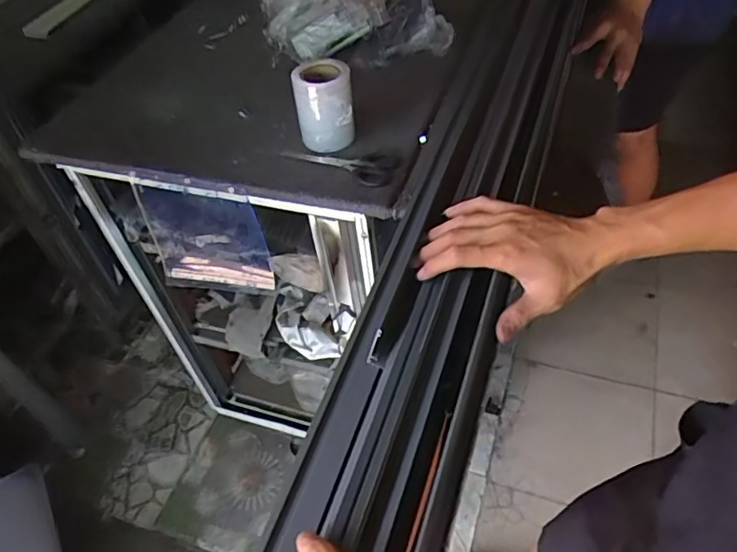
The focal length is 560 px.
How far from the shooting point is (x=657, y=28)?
3.992 ft

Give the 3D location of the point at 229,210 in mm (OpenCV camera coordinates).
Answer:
(-205, -96, 833)

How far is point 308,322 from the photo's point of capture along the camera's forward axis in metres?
1.181

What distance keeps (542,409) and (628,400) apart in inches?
9.77

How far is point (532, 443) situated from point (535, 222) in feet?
3.896

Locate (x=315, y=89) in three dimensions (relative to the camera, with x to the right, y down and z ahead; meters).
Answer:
(-0.068, -0.239, 0.725)

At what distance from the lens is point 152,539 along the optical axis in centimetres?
148.6

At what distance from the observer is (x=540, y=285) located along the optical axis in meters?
0.496

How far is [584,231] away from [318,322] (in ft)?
2.491

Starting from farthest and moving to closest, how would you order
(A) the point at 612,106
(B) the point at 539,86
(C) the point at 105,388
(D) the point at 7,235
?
1. (C) the point at 105,388
2. (D) the point at 7,235
3. (A) the point at 612,106
4. (B) the point at 539,86

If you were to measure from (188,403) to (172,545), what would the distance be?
1.281ft

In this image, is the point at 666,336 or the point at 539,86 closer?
the point at 539,86

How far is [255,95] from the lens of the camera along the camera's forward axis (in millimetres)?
883

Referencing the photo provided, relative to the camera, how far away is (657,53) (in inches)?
50.44

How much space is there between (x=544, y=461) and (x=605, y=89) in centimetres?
101.5

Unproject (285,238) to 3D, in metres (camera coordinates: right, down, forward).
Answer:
(-0.139, -0.064, 0.947)

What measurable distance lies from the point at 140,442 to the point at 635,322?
155.9cm

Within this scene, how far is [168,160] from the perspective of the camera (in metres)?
0.750

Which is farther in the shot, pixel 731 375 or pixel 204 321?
pixel 731 375

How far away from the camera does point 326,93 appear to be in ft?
2.363

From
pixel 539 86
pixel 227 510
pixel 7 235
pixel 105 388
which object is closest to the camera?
pixel 539 86

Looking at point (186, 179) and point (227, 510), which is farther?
point (227, 510)

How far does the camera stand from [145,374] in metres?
1.694
